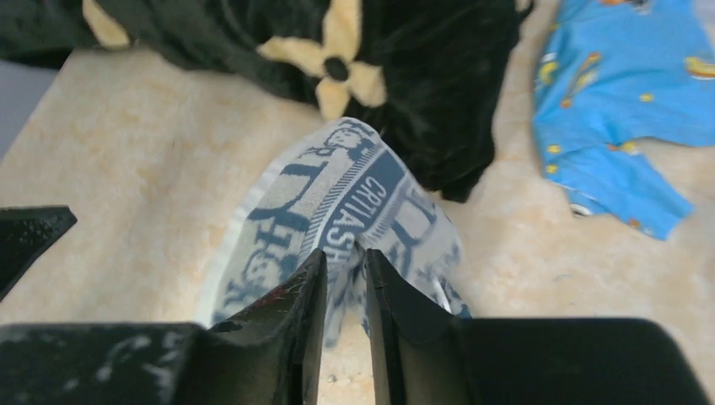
Question: What distance is the spot at (35, 18) from the camera at? Report lengths in inches.
Answer: About 16.6 inches

Question: Would you say the spot at (635, 296) sits under 7 inches away from the camera? Answer yes or no.
Answer: No

Question: So how far is the spot at (355, 44) from the spot at (25, 64)? Report lengths in inches.
Answer: About 19.7 inches

